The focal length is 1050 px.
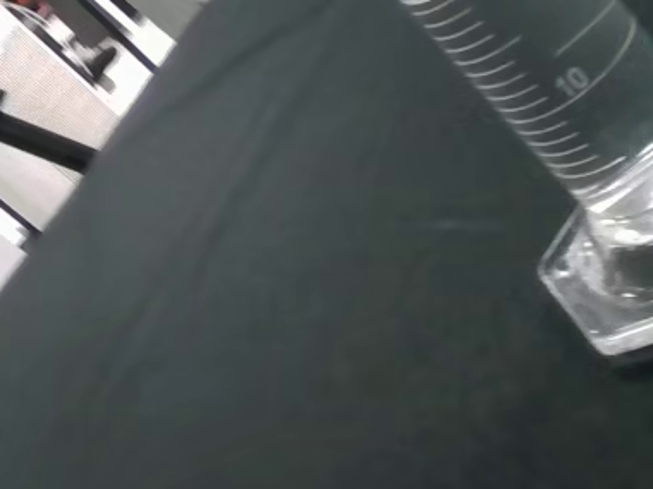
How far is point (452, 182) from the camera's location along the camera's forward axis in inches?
11.06

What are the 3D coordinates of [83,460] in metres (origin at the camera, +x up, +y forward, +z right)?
(-0.070, 0.335, -0.078)

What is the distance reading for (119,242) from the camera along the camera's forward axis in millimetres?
480

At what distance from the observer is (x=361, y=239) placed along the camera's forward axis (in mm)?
298

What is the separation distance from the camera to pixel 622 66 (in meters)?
0.17

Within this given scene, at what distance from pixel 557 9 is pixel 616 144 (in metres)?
0.03

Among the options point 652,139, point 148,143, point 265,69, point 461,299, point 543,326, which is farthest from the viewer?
point 148,143

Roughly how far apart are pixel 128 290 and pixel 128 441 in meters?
0.11

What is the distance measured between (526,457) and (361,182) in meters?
0.15

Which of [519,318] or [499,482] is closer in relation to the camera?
[499,482]

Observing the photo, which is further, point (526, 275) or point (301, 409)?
point (301, 409)

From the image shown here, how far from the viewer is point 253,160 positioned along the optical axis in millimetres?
419

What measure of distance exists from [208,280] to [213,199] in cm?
6.4

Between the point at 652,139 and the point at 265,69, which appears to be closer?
the point at 652,139

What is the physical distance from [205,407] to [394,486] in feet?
0.33

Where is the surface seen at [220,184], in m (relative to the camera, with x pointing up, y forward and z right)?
(0.025, 0.428, -0.043)

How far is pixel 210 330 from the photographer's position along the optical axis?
0.33 meters

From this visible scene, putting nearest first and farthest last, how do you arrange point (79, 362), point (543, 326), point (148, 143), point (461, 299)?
point (543, 326), point (461, 299), point (79, 362), point (148, 143)

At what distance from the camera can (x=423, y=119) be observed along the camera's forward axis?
12.77 inches

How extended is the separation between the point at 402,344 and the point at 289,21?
318mm

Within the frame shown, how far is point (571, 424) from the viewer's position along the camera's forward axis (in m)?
0.18

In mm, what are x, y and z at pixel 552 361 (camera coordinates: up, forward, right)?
(-22, 201, 43)

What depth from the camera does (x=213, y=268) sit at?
367 millimetres
